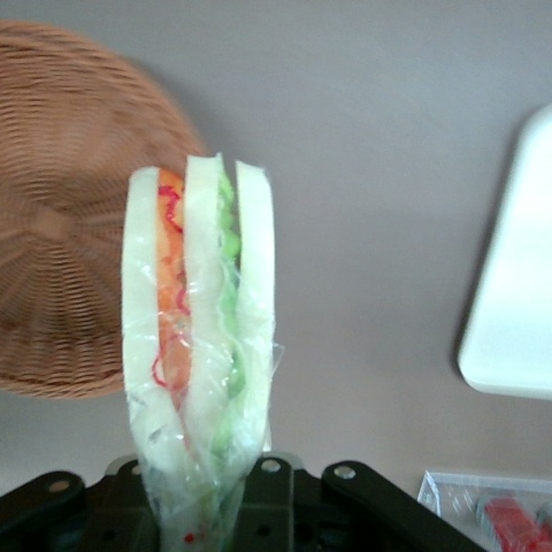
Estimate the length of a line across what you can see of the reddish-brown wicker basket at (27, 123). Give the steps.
True size ≈ 29.2 cm
Edge pixels: (50, 27), (50, 396)
Size in the image = 396 - 27 = 369 px
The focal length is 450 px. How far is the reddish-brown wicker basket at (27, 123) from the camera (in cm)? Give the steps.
Distance = focal length · true size / size in the image = 450 · 29.2 / 369 = 35.6 cm
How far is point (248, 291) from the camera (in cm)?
12.8
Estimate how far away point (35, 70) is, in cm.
33.5
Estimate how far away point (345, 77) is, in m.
0.360
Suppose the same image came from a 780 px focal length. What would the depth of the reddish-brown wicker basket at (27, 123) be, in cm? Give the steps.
Distance = focal length · true size / size in the image = 780 · 29.2 / 369 = 61.7 cm
